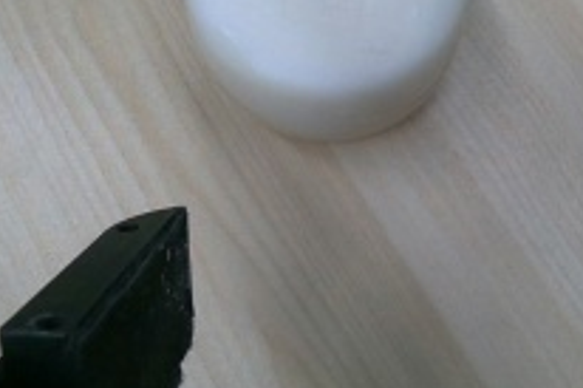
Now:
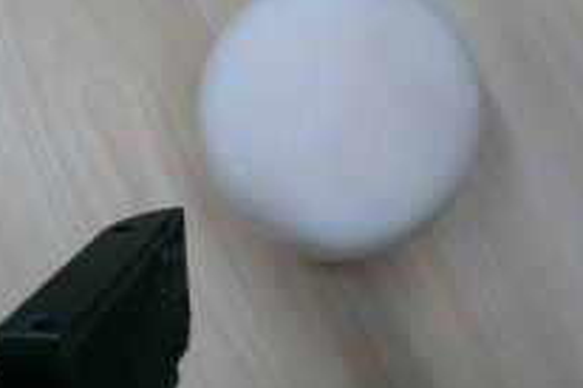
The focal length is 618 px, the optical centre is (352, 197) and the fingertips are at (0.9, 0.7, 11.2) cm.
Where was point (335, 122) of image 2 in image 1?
out of view
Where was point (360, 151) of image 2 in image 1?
[348, 1]
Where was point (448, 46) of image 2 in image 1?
out of view
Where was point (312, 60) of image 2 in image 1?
out of view
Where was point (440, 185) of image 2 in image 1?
[431, 29]
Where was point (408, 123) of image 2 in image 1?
out of view
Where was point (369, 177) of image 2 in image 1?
[359, 24]
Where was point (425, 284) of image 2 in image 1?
[431, 168]
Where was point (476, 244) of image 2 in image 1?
[479, 125]
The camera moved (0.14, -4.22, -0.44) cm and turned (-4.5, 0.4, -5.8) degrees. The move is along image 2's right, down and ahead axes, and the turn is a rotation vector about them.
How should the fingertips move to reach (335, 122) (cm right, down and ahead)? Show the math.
In image 1: out of view, so can't triangulate
Estimated depth ≈ 13.4 cm
Right of the camera = (x − centre x) × depth ÷ focal length = (335 − 352) × 13.4 ÷ 618 = -0.4 cm
Down from the camera = (y − centre y) × depth ÷ focal length = (122 − 197) × 13.4 ÷ 618 = -1.6 cm
Offset = (right, down, depth) − fingertips = (-0.4, -1.6, 13.4) − (0.9, 0.7, 11.2) = (-1.3, -2.3, 2.2) cm
Between the fingers? no
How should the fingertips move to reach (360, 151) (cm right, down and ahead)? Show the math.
In image 1: (348, 1)
Lens distortion: small
With the camera's turn undone = (348, 1) rotated by (4.5, -0.4, 5.8) degrees = (366, -53)
Shift in y = -53 − 151 = -204 px
Pixels from centre = -53 − 197 = -250 px
Depth = (focal length × move down − pixels from centre × move ahead) ÷ shift = (618 × (-4.22) − (-250) × (-0.44)) ÷ (-204) = (-2607.96 − 110) ÷ (-204) = -2717.96 ÷ (-204) = 13.3 cm
Right of the camera = (x − centre x) × depth ÷ focal length = (360 − 352) × 13.3 ÷ 618 = 0.2 cm
Down from the camera = (y − centre y) × depth ÷ focal length = (151 − 197) × 13.3 ÷ 618 = -1.0 cm
Offset = (right, down, depth) − fingertips = (0.2, -1.0, 13.3) − (0.9, 0.7, 11.2) = (-0.7, -1.7, 2.1) cm
Between the fingers? no
